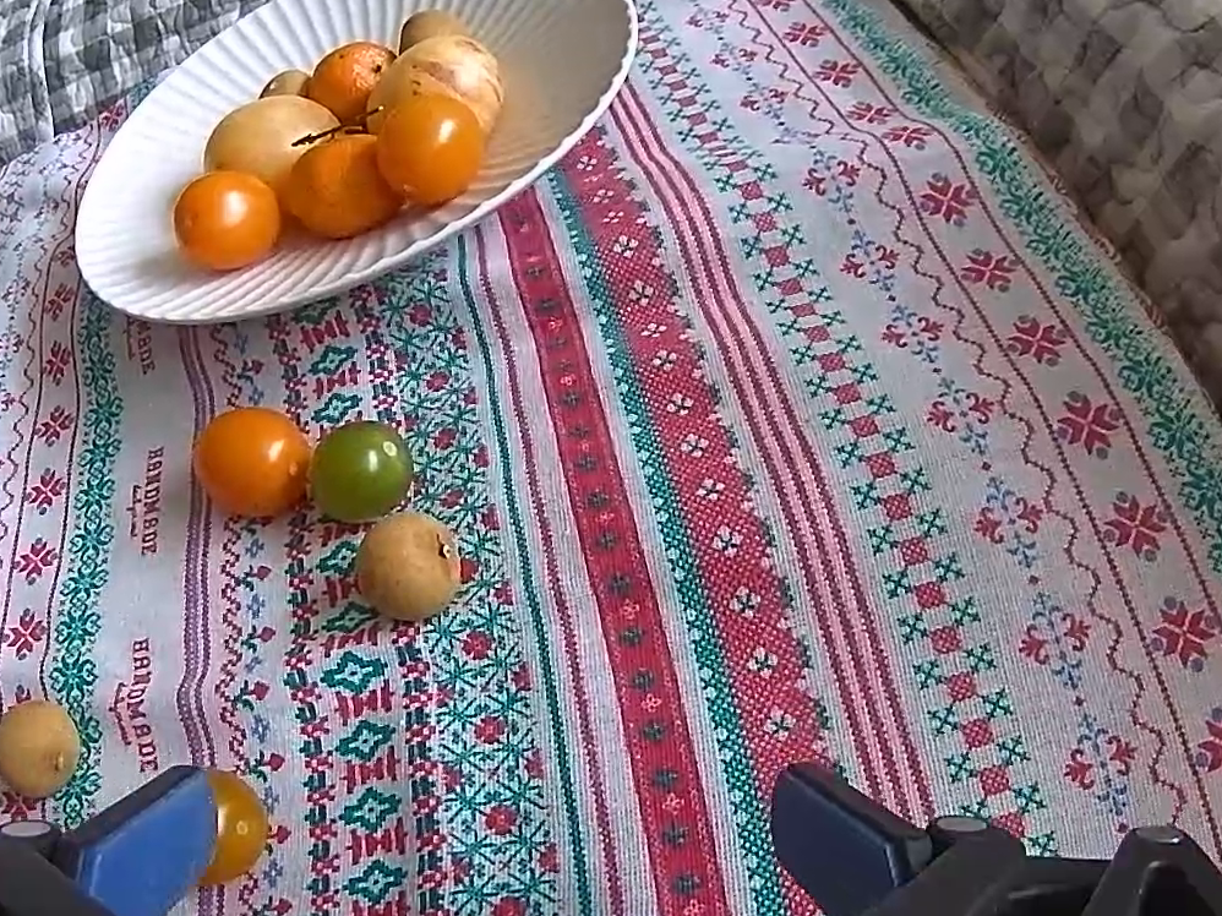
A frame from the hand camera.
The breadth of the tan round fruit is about 2.6 centimetres.
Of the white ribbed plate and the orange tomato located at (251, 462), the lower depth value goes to the orange tomato.
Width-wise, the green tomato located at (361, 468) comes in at 2.8 centimetres.
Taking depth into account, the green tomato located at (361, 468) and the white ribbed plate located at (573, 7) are 18.7 centimetres apart.
